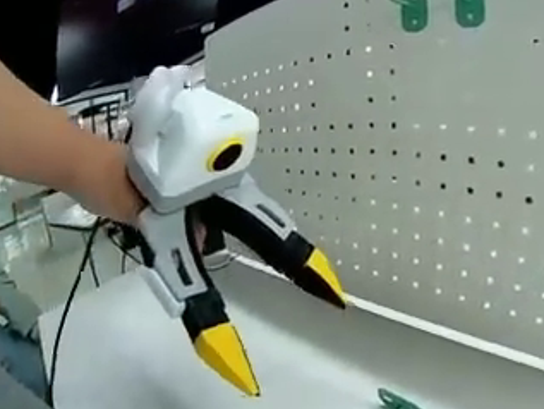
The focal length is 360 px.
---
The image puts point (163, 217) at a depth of 23.2 centimetres.
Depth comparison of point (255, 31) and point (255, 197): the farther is point (255, 31).
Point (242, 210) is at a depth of 27.0 centimetres.
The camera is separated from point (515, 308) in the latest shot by 25.0 centimetres.
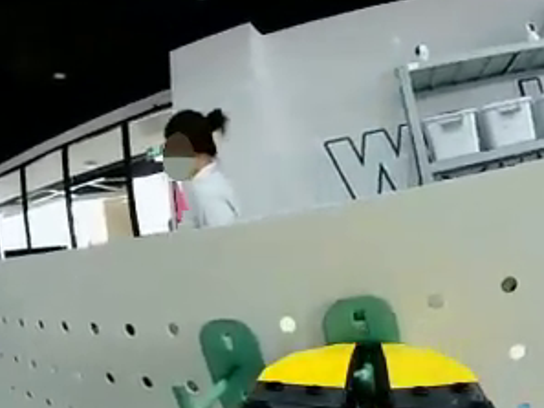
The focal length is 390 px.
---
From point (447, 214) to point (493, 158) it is 198.9 centimetres.
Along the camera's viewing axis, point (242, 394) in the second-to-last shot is 28.9 centimetres out.
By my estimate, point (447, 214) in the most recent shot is 11.4 centimetres from the camera.
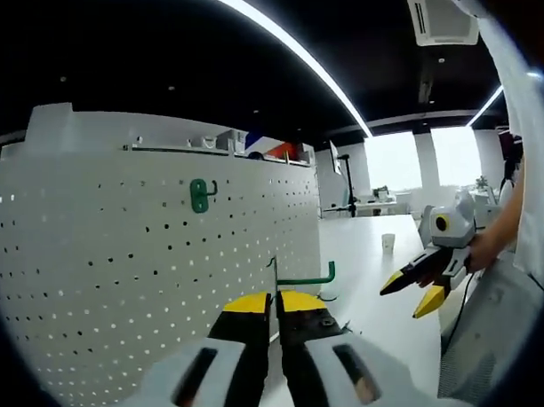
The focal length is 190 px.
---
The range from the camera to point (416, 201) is 407.8 centimetres.
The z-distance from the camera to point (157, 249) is 18.3 centimetres.
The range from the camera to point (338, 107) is 352.7 centimetres.
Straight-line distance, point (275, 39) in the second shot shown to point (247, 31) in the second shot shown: 22.4 centimetres.
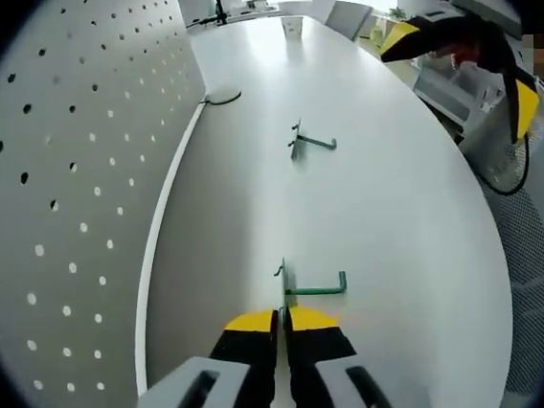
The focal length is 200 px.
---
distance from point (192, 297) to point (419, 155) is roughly 25.6 centimetres
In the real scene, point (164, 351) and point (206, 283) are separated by 6.8 centimetres, point to point.
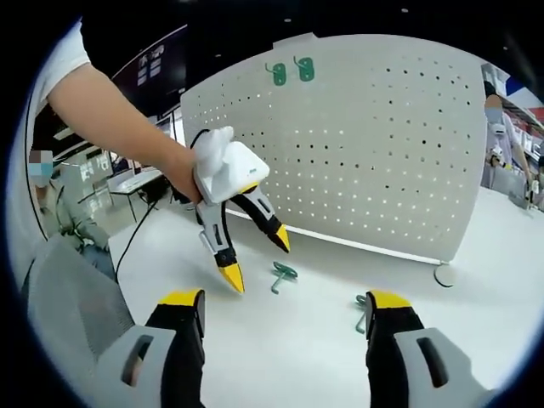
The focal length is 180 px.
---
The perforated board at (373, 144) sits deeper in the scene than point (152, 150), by 5.1 centimetres.
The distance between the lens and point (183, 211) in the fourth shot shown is 17.1 centimetres.
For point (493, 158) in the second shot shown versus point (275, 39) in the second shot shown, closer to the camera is point (493, 158) in the second shot shown.
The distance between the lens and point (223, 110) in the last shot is 35.1 centimetres.
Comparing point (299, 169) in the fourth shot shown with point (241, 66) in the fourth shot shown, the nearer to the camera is point (299, 169) in the fourth shot shown.
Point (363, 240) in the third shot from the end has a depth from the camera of 101.5 centimetres.
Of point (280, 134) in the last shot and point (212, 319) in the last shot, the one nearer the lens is point (212, 319) in the last shot.
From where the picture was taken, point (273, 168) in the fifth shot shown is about 34.7 centimetres away.
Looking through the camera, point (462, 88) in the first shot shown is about 25.6 centimetres away.
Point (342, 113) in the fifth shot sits 23.4 centimetres from the camera.
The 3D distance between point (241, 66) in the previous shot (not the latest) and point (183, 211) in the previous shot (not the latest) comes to 35.1 centimetres.
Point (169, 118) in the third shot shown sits 245.5 centimetres from the camera.
